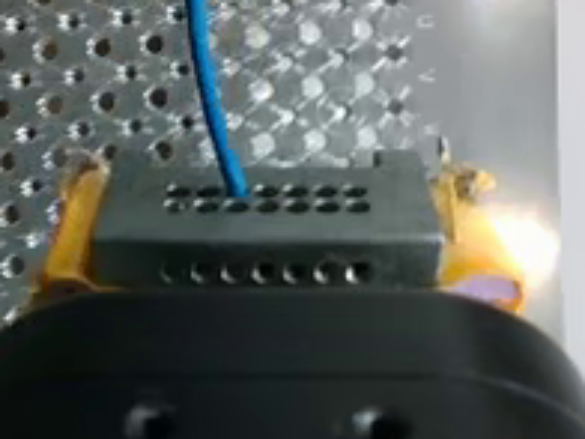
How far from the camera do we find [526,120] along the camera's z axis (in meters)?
0.35

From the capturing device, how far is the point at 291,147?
34.6 centimetres

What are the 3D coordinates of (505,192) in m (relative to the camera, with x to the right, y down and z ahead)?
(0.082, -0.010, 0.351)

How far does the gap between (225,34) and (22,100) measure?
0.265ft

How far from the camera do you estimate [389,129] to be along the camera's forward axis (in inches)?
13.68

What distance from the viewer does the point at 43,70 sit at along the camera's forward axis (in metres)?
0.34

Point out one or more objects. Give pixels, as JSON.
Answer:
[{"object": "connector", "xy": [264, 210]}, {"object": "cable", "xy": [204, 46]}]

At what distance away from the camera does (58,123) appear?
33.8 centimetres

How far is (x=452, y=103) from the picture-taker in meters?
0.35

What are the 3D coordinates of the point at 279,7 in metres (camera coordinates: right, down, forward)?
(-0.005, -0.079, 0.343)

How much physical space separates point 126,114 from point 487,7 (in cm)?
14.2

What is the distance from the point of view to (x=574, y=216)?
0.36m

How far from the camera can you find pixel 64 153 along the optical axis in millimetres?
339

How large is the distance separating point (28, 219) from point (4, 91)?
49 mm

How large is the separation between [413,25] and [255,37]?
0.06 metres
